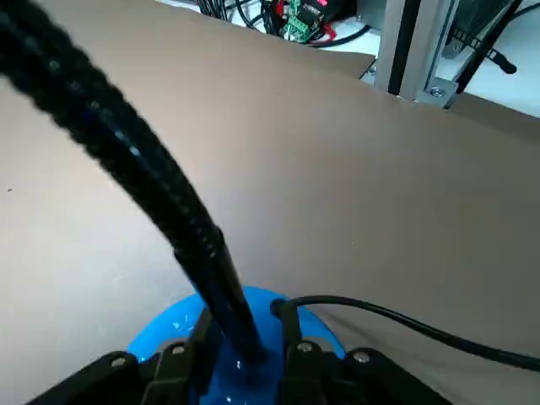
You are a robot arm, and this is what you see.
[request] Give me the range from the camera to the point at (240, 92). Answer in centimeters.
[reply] 31.5
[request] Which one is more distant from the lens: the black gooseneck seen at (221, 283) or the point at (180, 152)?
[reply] point at (180, 152)
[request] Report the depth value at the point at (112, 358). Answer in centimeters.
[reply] 10.2
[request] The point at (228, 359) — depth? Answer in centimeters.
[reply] 14.3
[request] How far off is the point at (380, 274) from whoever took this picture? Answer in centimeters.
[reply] 20.1
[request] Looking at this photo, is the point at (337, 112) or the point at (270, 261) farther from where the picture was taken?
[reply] point at (337, 112)
